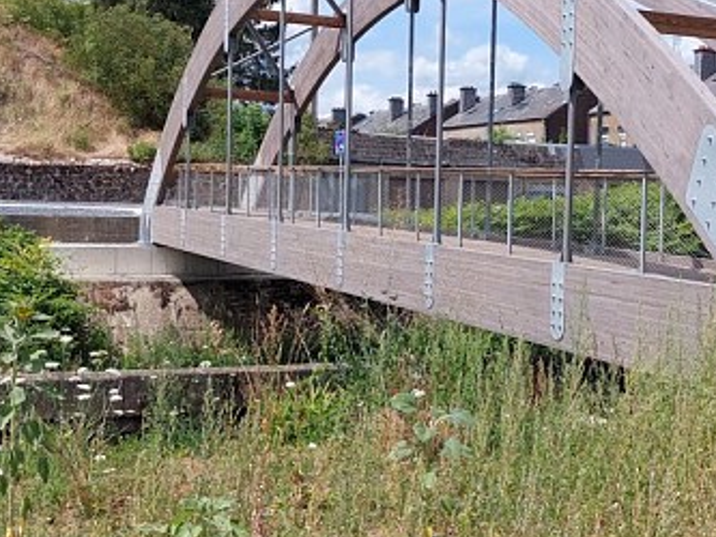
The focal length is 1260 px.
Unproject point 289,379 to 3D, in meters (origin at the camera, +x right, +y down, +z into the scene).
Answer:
(-0.50, 0.81, 9.38)

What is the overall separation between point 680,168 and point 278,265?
6.90 metres

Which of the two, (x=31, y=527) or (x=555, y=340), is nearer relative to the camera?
(x=31, y=527)

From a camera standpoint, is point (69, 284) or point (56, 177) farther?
point (56, 177)

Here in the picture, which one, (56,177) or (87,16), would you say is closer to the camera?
(56,177)

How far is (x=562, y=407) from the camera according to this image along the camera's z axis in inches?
196

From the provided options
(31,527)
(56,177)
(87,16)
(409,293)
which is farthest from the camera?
(87,16)

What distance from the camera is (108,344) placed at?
1580cm

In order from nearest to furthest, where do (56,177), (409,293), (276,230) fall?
(409,293) < (276,230) < (56,177)

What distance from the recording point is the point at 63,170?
1237 inches

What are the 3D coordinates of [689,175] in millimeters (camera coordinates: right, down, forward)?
(2002, -567, 7450)

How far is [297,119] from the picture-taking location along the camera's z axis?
18926 millimetres

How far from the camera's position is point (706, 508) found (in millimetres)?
3592

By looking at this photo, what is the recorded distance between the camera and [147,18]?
37414mm

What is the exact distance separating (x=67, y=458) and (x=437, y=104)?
573 cm

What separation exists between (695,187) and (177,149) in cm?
1371

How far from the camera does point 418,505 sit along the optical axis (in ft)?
13.6

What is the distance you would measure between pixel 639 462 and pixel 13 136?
34136 mm

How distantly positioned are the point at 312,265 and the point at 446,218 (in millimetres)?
1603

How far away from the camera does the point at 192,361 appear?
577 inches

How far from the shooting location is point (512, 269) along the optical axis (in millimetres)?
8684

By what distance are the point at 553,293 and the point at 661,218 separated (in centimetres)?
97

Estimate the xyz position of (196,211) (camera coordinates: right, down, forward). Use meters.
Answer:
(-2.16, -0.77, 17.38)
